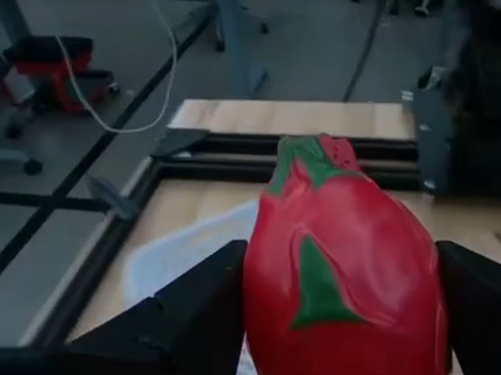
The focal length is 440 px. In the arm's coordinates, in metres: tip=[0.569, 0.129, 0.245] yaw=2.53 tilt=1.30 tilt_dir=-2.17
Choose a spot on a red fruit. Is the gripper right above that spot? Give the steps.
Red fruit: pixel (343, 295)
Going straight down, the gripper lands at: (343, 264)
Gap right in the picture ≈ -0.001 m
Gap up in the picture ≈ -0.023 m
Picture right, in the arm's axes = (cos(yaw), sin(yaw)) = (cos(2.53), sin(2.53)) = (-0.819, 0.574)
Picture up, in the arm's axes = (-sin(yaw), cos(yaw)) = (-0.574, -0.819)
Move = gap right · picture right + gap up · picture up = -0.001 · (-0.819, 0.574) + (-0.023) · (-0.574, -0.819) = (0.014, 0.018) m
Goal = tip + move = (0.569, 0.129) + (0.014, 0.018) = (0.583, 0.147) m
Distance to move = √(0.014² + 0.018²) = 0.023 m
Lined up (within 0.02 m)? 0.023 ≥ 0.02, so no
